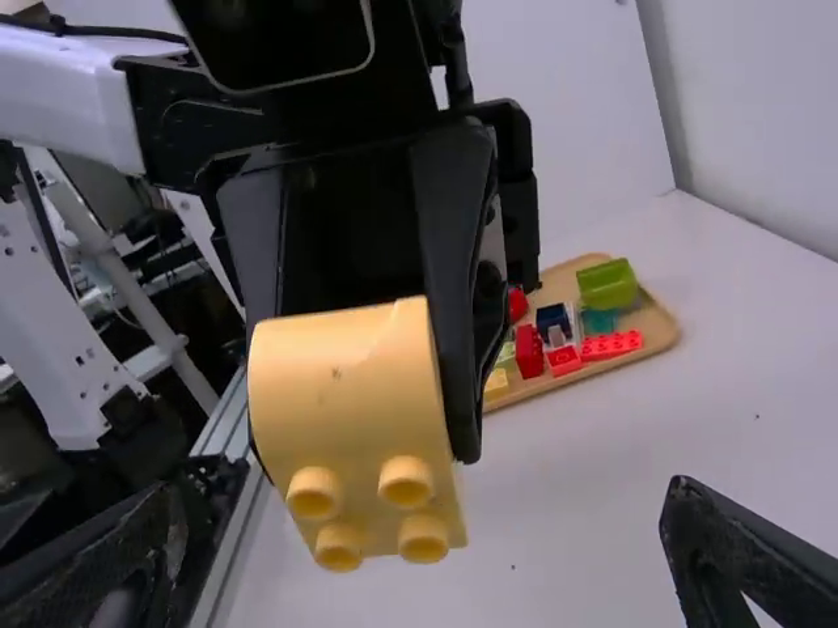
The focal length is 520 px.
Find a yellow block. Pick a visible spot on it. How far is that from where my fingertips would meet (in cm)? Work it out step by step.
Where the fingertips would meet: at (424, 508), depth ≈ 9.5 cm
Yellow block: at (347, 415), depth ≈ 8.4 cm
Forward = object depth - fingertip depth = 8.4 - 9.5 = -1.1 cm
Right of the fingertips ≈ -1.3 cm
Down from the fingertips ≈ -1.9 cm
Straight-line distance = sqrt(forward^2 + right^2 + down^2) = sqrt((-1.1)^2 + (-1.3)^2 + (-1.9)^2) = 2.6 cm
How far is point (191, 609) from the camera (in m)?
0.44
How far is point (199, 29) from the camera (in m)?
0.11
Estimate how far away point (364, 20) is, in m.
0.12
